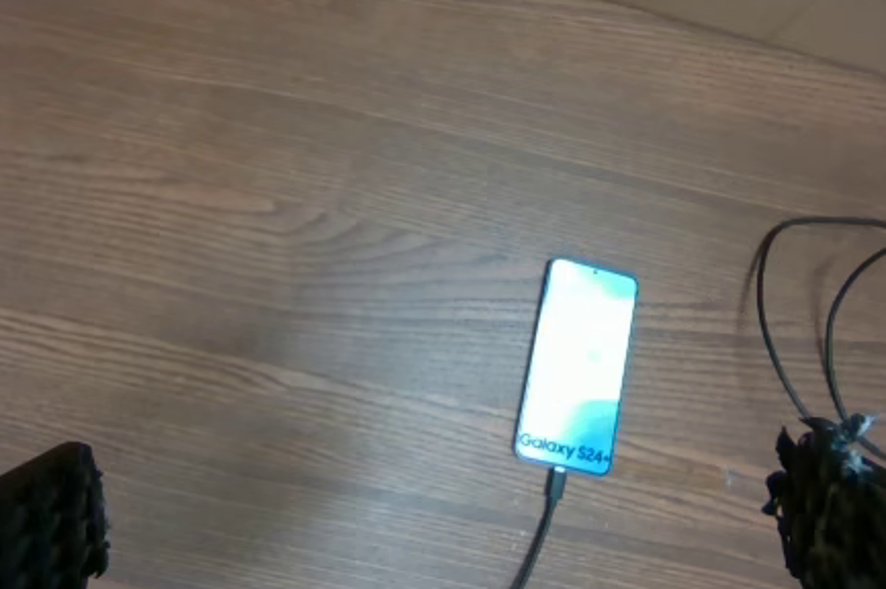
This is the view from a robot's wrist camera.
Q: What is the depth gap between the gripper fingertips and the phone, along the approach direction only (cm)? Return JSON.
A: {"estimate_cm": 32.4}
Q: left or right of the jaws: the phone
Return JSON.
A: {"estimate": "right"}
